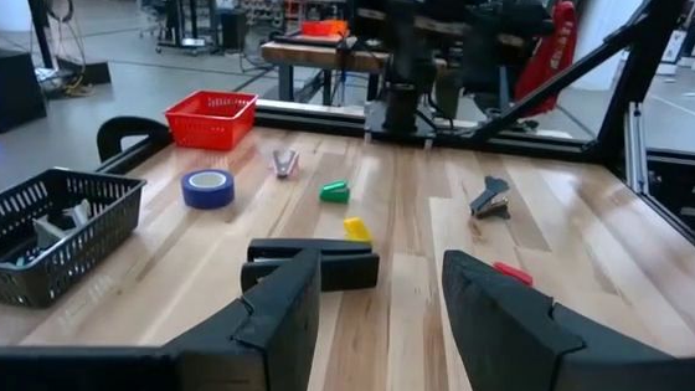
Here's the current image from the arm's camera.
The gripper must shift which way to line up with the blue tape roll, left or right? Left.
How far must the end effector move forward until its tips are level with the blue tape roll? 365 mm.
